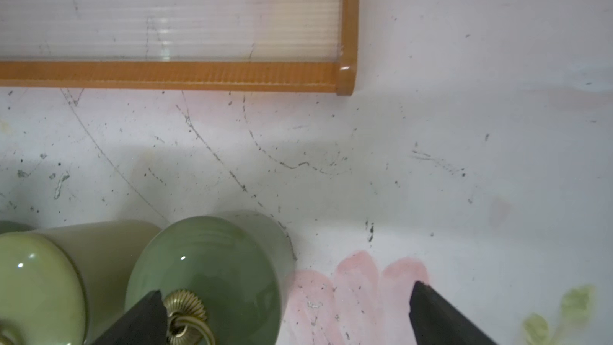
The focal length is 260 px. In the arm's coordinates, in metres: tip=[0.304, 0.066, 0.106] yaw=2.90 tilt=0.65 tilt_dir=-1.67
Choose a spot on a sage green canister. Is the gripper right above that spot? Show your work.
Sage green canister: at (217, 262)
Going straight down, the gripper lands at: (301, 254)
Offset right in the picture ≈ -0.031 m
Offset up in the picture ≈ 0.011 m, after correcting for the viewing angle (in raw pixels, the point is below the landing spot)
Picture right, in the arm's axes = (cos(yaw), sin(yaw)) = (cos(2.90), sin(2.90)) = (-0.971, 0.239)
Picture up, in the arm's axes = (-sin(yaw), cos(yaw)) = (-0.239, -0.971)
Move = offset right · picture right + offset up · picture up = -0.031 · (-0.971, 0.239) + 0.011 · (-0.239, -0.971) = (0.027, -0.018) m
New position = tip + move = (0.304, 0.066) + (0.027, -0.018) = (0.331, 0.048) m
Length of the move = √(0.027² + (-0.018)²) = 0.032 m
Lined up (within 0.02 m)? 0.032 ≥ 0.02, so no
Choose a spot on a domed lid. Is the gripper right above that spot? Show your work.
Domed lid: at (8, 320)
Going straight down, the gripper lands at: (301, 254)
Offset right in the picture ≈ -0.120 m
Offset up in the picture ≈ -0.013 m
Picture right, in the arm's axes = (cos(yaw), sin(yaw)) = (cos(2.90), sin(2.90)) = (-0.971, 0.239)
Picture up, in the arm's axes = (-sin(yaw), cos(yaw)) = (-0.239, -0.971)
Move = offset right · picture right + offset up · picture up = -0.120 · (-0.971, 0.239) + (-0.013) · (-0.239, -0.971) = (0.120, -0.016) m
New position = tip + move = (0.304, 0.066) + (0.120, -0.016) = (0.424, 0.050) m
Length of the move = √(0.120² + (-0.016)²) = 0.121 m
Lined up (within 0.02 m)? 0.121 ≥ 0.02, so no
